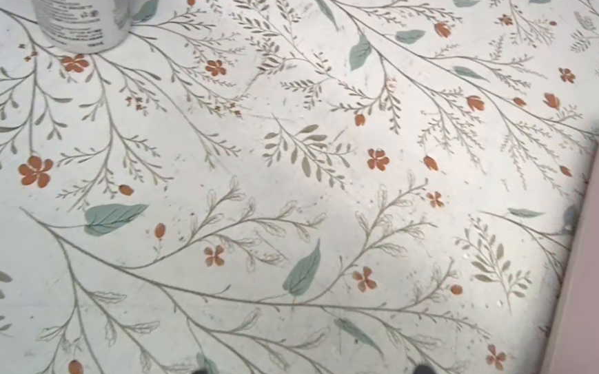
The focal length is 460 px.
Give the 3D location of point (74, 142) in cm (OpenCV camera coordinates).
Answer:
(-13.2, -2.6, 27.7)

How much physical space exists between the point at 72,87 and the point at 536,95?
351 millimetres

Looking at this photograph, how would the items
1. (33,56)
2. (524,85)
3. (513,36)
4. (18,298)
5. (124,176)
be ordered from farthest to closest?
(513,36) > (524,85) > (33,56) > (124,176) > (18,298)

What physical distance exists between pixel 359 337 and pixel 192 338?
0.288ft

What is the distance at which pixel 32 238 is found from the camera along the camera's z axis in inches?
9.85

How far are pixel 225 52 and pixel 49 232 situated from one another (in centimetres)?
15.7

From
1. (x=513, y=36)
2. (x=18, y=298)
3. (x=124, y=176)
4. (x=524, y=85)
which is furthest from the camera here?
(x=513, y=36)

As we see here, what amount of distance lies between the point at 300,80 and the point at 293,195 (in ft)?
0.286

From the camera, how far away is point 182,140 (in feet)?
0.958

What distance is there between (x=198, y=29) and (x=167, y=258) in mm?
162

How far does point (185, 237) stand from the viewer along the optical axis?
0.874ft

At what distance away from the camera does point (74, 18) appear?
0.273 m

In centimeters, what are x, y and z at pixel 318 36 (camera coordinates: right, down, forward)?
(1.5, -11.2, 35.5)

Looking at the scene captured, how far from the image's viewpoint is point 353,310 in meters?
0.267

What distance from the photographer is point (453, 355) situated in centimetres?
26.7

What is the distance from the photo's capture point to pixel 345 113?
328 mm

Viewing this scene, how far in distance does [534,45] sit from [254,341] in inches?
13.51

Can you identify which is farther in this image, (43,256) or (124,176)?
(124,176)

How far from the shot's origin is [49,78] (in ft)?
0.955

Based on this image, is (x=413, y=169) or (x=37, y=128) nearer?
(x=37, y=128)

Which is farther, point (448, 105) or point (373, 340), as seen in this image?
point (448, 105)

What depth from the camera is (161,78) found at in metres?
0.309

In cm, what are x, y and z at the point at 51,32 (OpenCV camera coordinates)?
(-15.5, -9.1, 28.6)
